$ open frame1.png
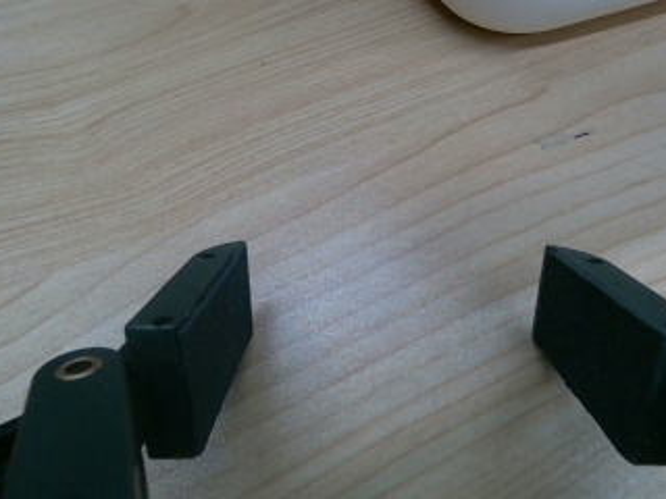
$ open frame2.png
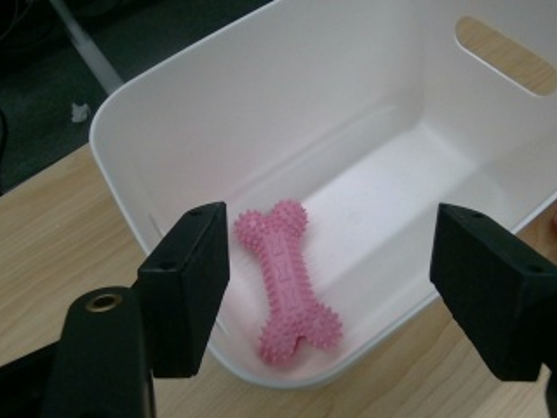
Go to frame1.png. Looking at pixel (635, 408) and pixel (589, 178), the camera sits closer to pixel (635, 408).
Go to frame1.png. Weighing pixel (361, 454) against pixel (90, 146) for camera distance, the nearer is pixel (361, 454).
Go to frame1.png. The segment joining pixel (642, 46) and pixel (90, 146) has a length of 18.7 centimetres.
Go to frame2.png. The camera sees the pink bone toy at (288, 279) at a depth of 26.6 centimetres.
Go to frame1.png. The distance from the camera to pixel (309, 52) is 15.5 centimetres.
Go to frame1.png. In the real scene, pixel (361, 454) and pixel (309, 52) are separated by 12.7 centimetres, point to point.
